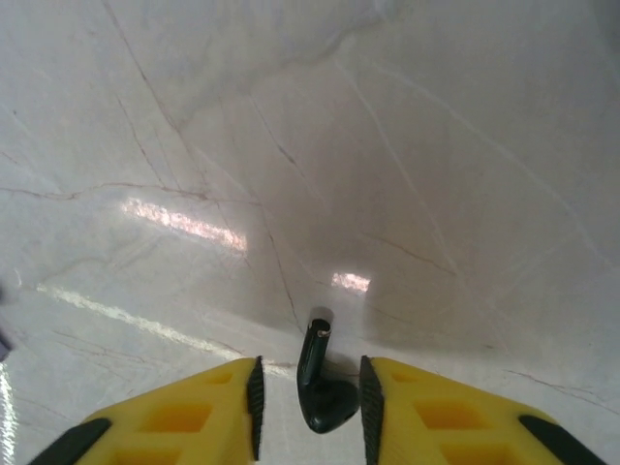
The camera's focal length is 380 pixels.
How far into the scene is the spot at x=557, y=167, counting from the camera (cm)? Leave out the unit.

7.5

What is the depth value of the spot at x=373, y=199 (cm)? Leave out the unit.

8.4

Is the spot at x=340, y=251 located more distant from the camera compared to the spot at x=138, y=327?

nope

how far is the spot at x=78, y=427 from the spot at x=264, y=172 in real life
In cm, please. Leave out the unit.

5.8

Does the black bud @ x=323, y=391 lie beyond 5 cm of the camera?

yep

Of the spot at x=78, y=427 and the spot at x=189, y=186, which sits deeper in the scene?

spot at x=189, y=186

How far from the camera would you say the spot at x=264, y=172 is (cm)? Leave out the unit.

8.6

